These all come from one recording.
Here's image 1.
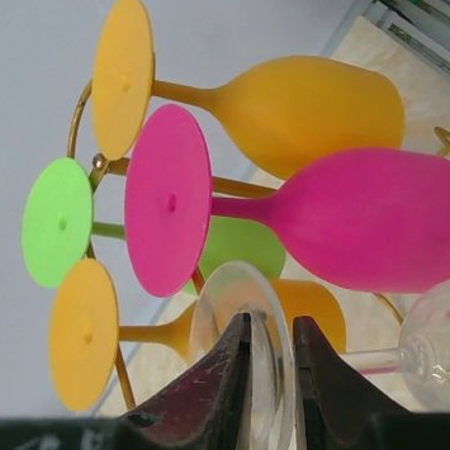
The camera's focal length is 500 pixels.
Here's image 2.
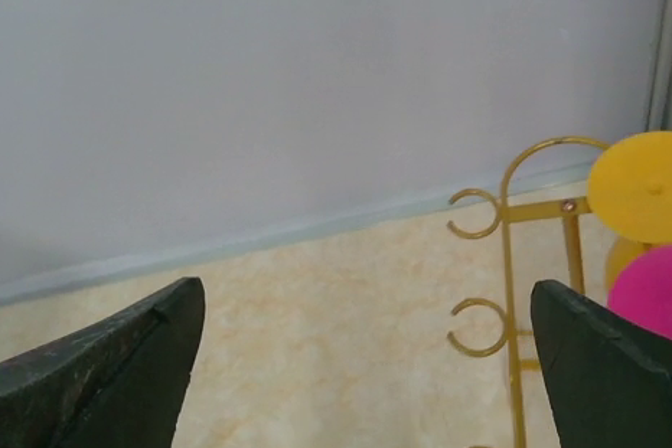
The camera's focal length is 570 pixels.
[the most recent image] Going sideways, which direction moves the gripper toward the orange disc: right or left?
right

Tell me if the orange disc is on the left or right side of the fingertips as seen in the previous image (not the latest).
left

